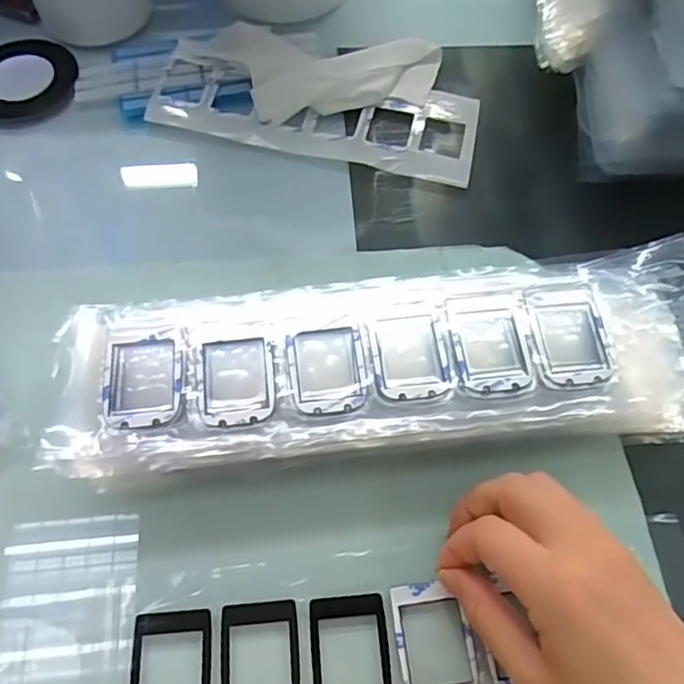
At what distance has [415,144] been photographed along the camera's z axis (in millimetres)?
419

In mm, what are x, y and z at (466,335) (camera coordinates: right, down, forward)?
(62, -3, 290)

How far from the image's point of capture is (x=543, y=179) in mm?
484

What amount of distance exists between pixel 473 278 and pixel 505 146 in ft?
0.893

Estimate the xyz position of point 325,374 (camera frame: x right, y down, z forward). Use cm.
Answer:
(-0.8, 1.6, 28.0)

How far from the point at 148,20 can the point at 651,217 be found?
0.422 m

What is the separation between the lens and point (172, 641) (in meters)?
0.273

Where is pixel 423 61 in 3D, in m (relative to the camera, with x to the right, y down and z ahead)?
(0.063, -0.216, 0.453)

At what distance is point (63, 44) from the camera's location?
463 mm

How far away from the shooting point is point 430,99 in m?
0.441

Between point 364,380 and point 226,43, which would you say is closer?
point 364,380

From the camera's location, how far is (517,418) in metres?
0.275

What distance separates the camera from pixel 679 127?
1.207 ft

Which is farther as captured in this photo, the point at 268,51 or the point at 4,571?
the point at 268,51

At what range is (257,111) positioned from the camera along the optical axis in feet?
1.393

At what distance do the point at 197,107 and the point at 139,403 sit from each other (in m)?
0.256

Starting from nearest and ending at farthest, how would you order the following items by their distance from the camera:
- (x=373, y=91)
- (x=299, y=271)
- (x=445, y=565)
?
(x=445, y=565) < (x=299, y=271) < (x=373, y=91)

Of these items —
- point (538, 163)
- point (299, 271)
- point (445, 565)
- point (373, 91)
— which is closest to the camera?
point (445, 565)

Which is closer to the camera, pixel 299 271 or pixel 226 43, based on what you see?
pixel 299 271

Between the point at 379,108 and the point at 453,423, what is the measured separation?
0.881 ft

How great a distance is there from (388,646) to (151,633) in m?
0.111

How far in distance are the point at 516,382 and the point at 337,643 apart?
0.149 metres

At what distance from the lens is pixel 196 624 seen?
0.276 m
